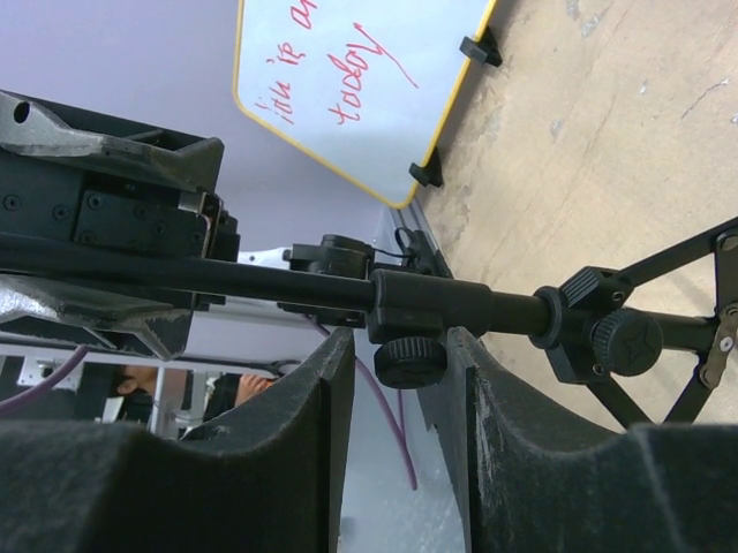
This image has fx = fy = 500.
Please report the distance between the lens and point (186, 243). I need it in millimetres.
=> 202 millimetres
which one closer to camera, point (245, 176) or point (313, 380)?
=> Point (313, 380)
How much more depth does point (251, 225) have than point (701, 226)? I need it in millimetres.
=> 578 millimetres
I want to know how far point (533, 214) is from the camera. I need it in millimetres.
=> 370 millimetres
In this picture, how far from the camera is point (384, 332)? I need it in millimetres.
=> 150 millimetres
